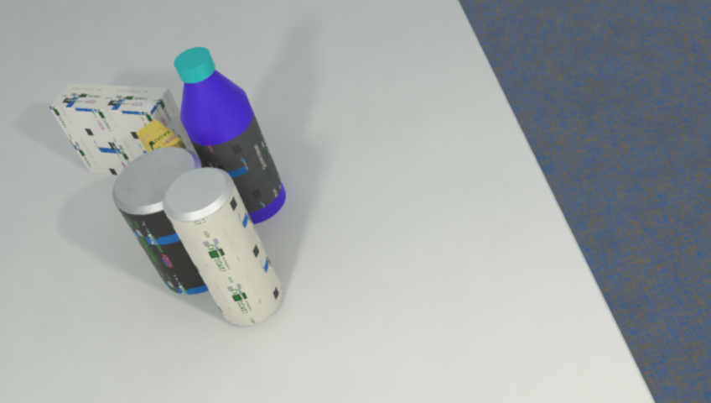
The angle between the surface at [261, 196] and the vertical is 0°.
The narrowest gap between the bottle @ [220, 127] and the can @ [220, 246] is 6 cm.
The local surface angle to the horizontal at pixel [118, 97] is 0°.
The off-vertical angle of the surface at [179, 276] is 0°.
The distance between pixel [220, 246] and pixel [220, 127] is 12 cm.
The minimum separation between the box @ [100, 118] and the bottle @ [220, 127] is 6 cm.
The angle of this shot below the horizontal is 44°.
